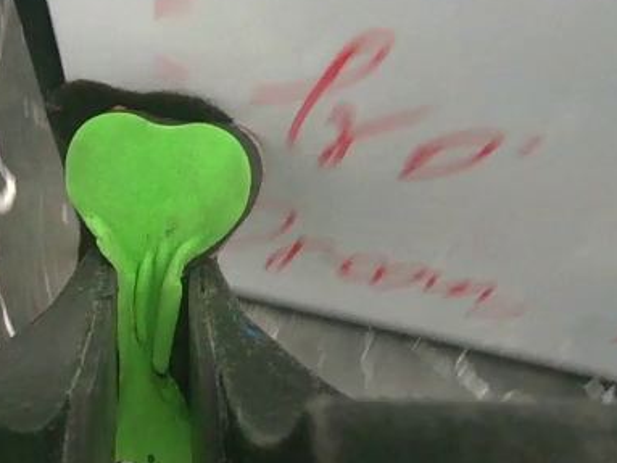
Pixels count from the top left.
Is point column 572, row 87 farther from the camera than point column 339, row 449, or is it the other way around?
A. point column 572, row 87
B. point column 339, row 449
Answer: A
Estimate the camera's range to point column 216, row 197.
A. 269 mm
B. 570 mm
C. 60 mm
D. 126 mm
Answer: D
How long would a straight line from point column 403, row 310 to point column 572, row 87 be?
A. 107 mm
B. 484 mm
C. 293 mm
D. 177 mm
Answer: A
